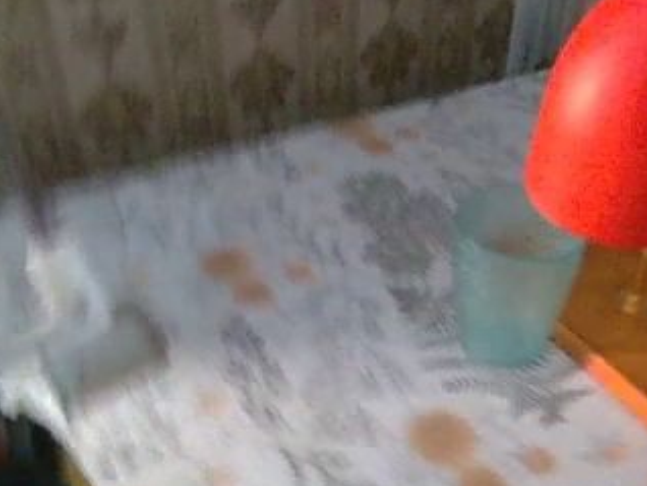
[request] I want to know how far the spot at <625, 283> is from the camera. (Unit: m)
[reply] 0.536 m.
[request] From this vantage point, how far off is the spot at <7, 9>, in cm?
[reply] 63.8 cm.
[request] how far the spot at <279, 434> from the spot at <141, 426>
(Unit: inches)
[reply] 3.2 in.
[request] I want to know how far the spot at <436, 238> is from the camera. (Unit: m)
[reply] 0.607 m.
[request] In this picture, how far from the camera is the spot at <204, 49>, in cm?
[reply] 73.2 cm.
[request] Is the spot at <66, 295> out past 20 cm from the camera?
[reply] Yes.
